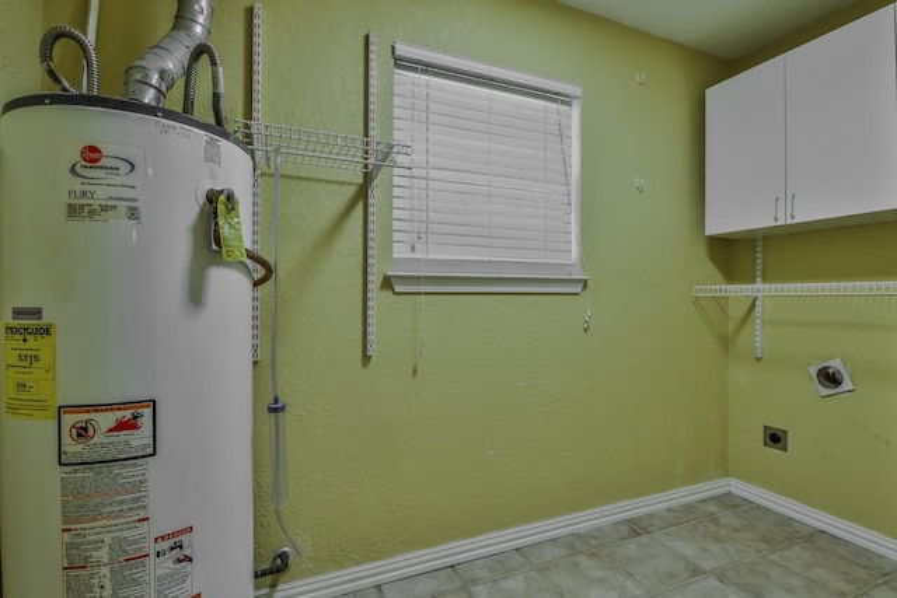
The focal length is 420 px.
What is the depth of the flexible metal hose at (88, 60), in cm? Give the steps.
Endpoints: (69, 26), (69, 93)
Actual size ≈ 15.1 cm
Apparent size = 93 − 26 = 67 px
Depth = focal length × actual size ÷ apparent size = 420 × 15.1 ÷ 67 = 94.7 cm
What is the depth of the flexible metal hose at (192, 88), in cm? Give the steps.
Endpoints: (211, 43), (215, 124)
Actual size ≈ 21.5 cm
Apparent size = √((215 − 211)² + (124 − 43)²) = 81 px
Depth = focal length × actual size ÷ apparent size = 420 × 21.5 ÷ 81 = 111.5 cm
